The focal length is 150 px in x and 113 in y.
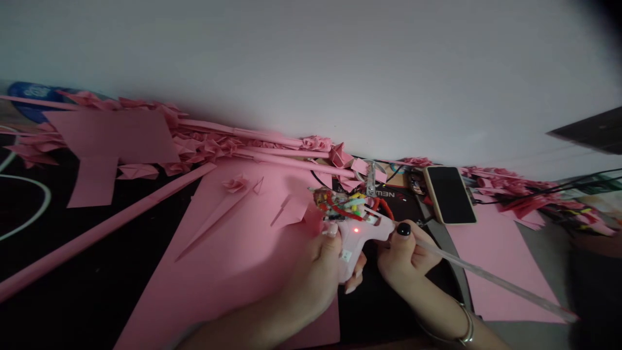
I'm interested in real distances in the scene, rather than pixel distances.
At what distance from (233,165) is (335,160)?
193mm

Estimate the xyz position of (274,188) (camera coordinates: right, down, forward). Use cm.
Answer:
(-6.3, 3.0, 26.4)

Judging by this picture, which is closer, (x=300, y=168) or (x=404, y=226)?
(x=404, y=226)

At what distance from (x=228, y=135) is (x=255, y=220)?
0.600ft

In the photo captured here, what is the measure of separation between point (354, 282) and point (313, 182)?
0.629 feet

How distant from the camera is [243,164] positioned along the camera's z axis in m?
0.268

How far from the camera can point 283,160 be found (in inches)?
11.48

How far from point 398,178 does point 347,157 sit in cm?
17.3

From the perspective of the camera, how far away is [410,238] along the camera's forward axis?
155mm

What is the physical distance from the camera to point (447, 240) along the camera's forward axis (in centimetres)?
29.6

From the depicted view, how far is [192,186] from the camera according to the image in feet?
0.754

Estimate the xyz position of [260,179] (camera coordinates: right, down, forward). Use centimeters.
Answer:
(-8.6, 1.0, 26.4)

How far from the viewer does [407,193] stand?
351 mm

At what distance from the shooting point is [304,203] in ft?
0.758

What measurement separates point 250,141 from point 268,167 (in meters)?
0.075

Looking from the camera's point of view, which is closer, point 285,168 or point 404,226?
point 404,226

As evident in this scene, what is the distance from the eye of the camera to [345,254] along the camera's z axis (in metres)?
0.167

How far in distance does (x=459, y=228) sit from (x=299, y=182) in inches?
13.61

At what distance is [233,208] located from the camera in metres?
0.228

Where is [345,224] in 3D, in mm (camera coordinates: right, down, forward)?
(40, 74, 173)
